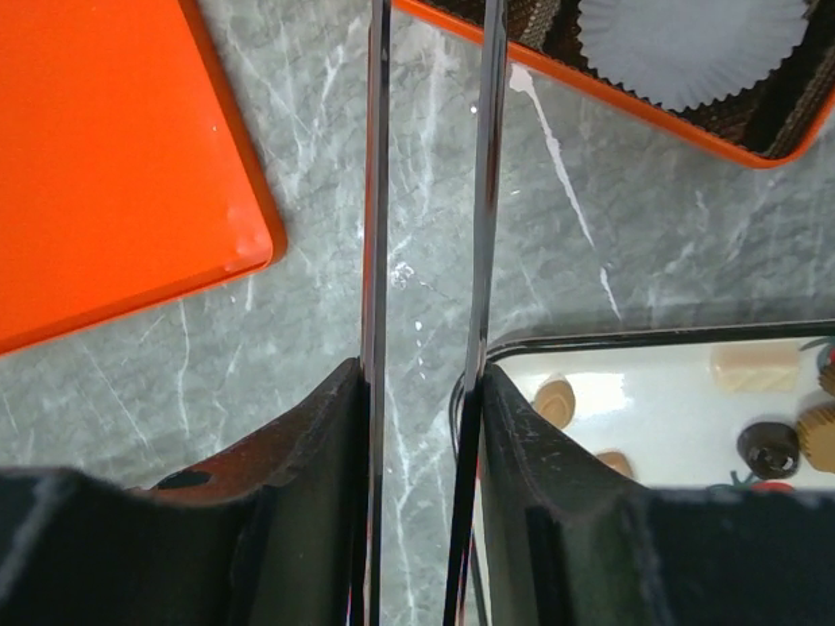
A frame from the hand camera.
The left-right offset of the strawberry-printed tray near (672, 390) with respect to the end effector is 12 cm right.
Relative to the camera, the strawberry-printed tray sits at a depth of 30 cm.
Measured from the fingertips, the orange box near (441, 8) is 15 cm away.
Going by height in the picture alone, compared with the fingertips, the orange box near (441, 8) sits higher.
